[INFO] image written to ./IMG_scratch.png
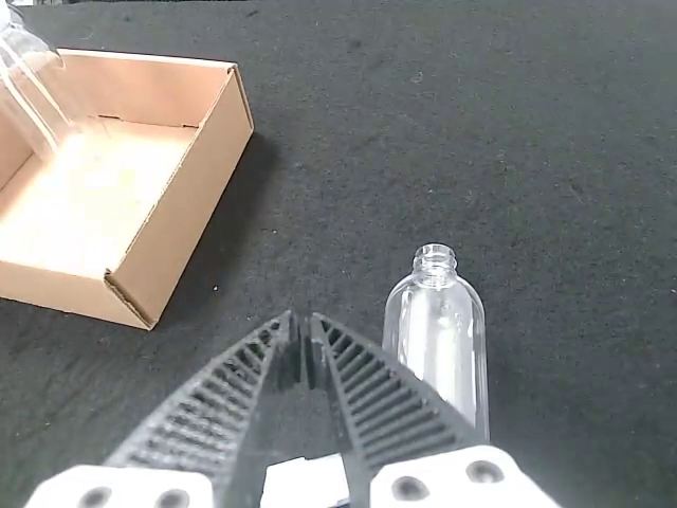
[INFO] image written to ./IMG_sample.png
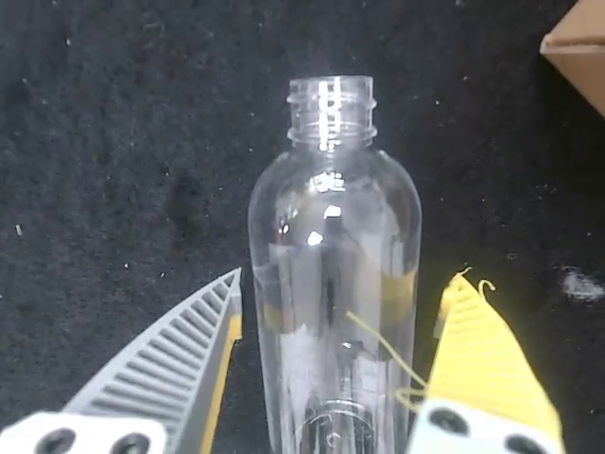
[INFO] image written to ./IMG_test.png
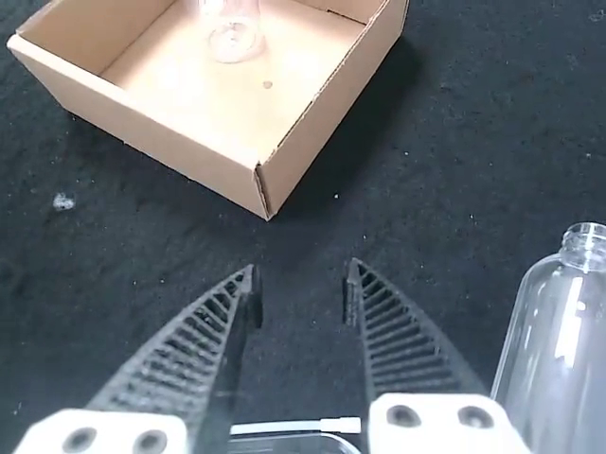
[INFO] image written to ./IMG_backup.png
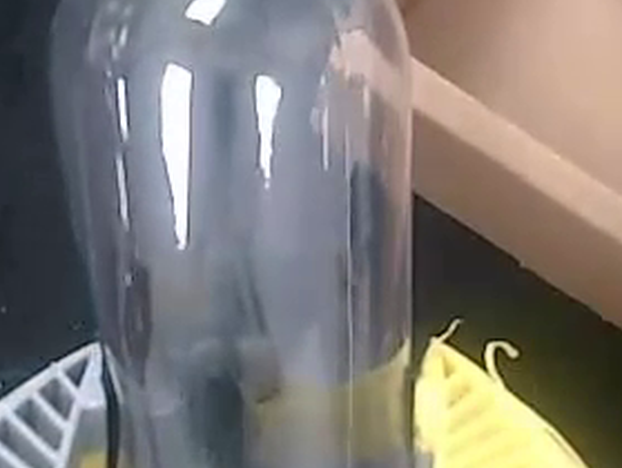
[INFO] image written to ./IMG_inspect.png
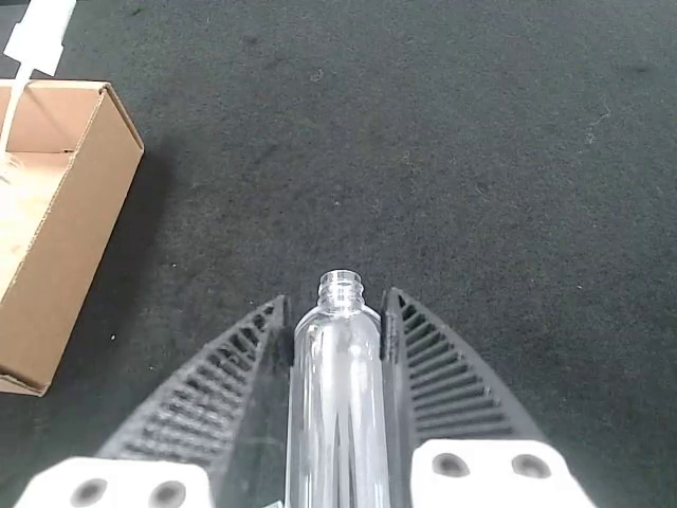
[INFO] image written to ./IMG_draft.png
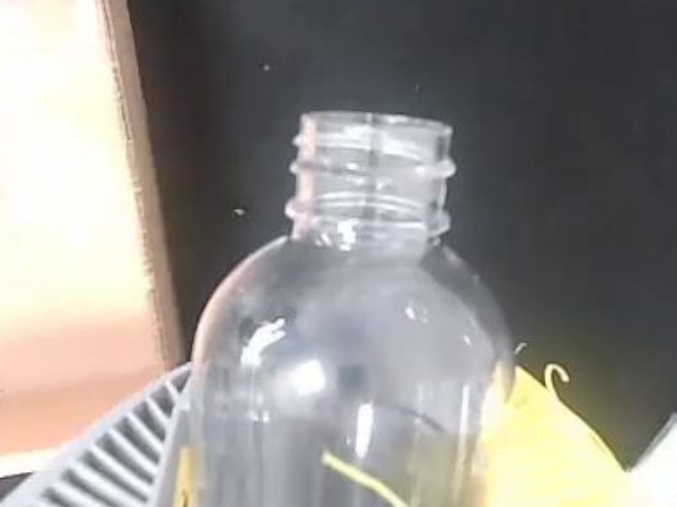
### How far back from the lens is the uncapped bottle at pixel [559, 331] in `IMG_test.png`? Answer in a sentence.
The uncapped bottle at pixel [559, 331] in `IMG_test.png` has a depth from the camera of 6.6 inches.

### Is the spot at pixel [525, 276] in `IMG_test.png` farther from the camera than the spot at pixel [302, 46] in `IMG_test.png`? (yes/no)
no

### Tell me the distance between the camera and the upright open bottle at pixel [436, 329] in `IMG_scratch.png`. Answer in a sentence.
Measured from the camera, the upright open bottle at pixel [436, 329] in `IMG_scratch.png` is 7.3 inches away.

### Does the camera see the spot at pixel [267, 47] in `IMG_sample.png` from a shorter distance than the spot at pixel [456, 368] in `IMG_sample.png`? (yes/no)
no

